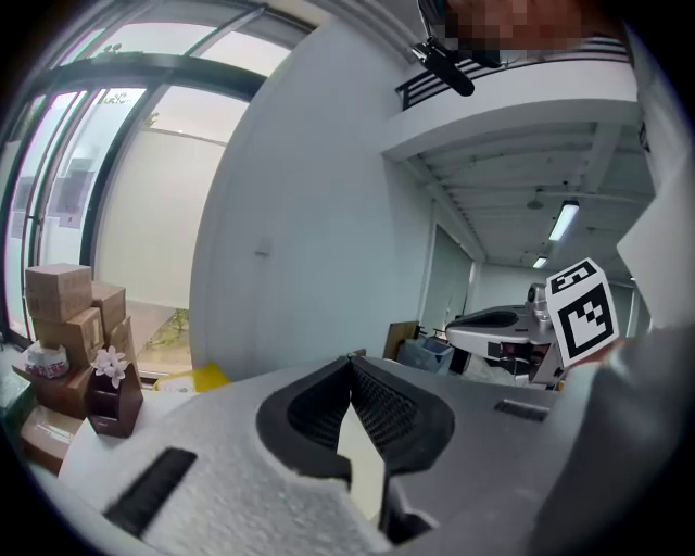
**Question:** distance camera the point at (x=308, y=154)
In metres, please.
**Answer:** The depth is 0.97m.

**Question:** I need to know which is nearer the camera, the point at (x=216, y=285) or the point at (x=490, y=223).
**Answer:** The point at (x=216, y=285), it seems.

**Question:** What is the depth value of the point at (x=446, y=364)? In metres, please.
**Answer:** It's 1.62m away.

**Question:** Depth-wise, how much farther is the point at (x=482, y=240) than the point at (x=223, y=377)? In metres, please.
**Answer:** Depth difference is 2.92m.

